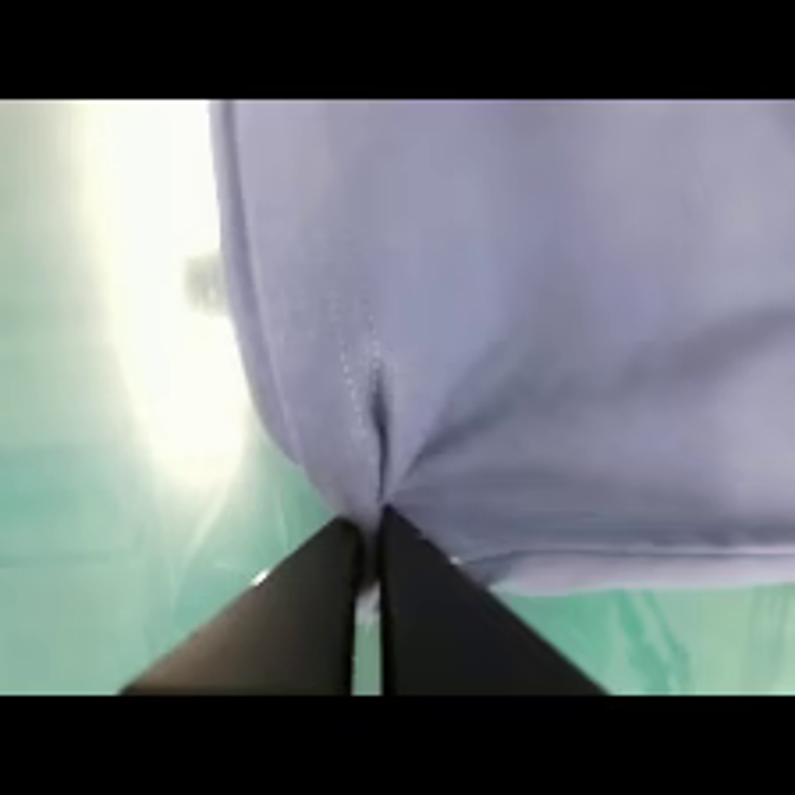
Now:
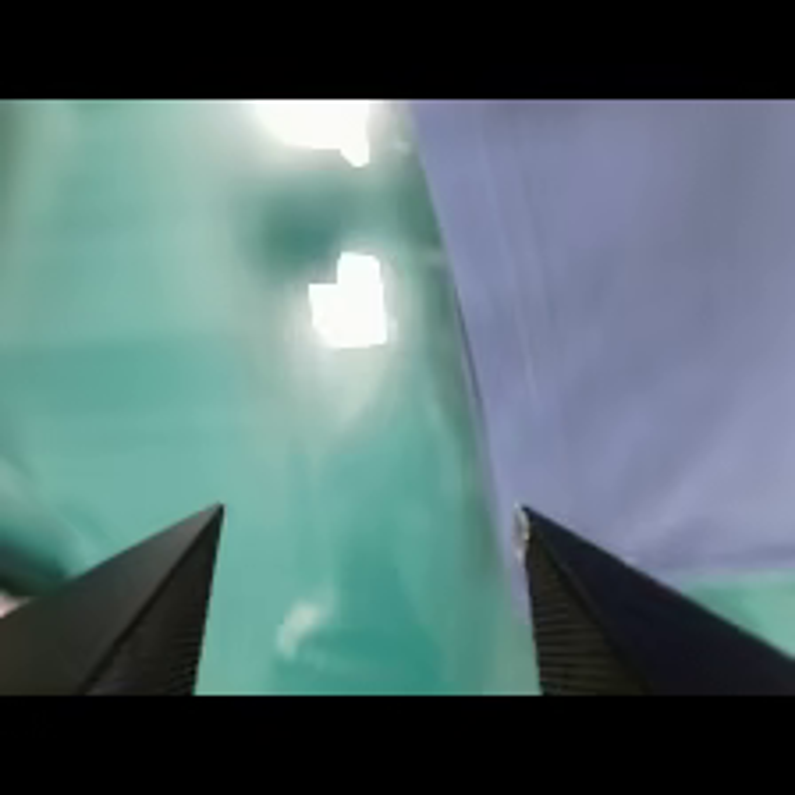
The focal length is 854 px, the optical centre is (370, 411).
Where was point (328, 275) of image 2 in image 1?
[200, 289]
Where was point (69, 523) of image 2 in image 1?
out of view
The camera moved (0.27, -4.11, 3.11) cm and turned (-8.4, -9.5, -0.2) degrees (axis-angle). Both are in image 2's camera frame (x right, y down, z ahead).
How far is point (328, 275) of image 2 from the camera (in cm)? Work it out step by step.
Match in image 1: (200, 289)
Lens distortion: small
Corrected for the turn = (200, 289) rotated by (8.4, 9.5, 0.2) degrees = (342, 161)
Disparity in y = 161 - 275 = -114 px
Pixels from centre = 161 - 411 = -250 px
Depth = (focal length · move down - pixels from centre · move ahead) / disparity = (854 · (-4.11) - (-250) · 3.11) / (-114) = (-3509.94 - (-777.5)) / (-114) = -2732.44 / (-114) = 24.0 cm
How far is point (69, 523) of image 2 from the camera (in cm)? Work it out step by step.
Match in image 1: out of view, so can't triangulate
Depth by eye ≈ 28.4 cm
